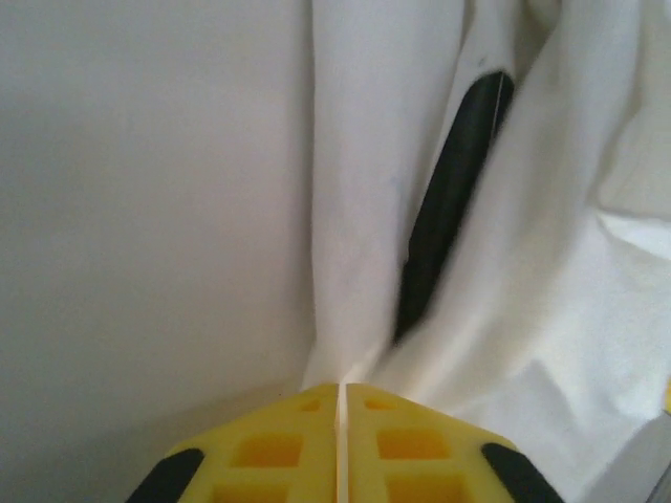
what is distance of the point at (x=114, y=161) to the camera Answer: ~0.063 m
does the point at (x=88, y=302) exceed 0.03 m in distance from the camera
Answer yes or no. Answer: yes
Depth of the point at (x=310, y=63) from the viewer? Answer: ~0.085 m
How long would a straight line from the point at (x=306, y=302) to the point at (x=142, y=340) be? Answer: ~0.035 m
Is it the case that the point at (x=83, y=415) is closer to the camera than the point at (x=306, y=302)? Answer yes or no. Answer: yes
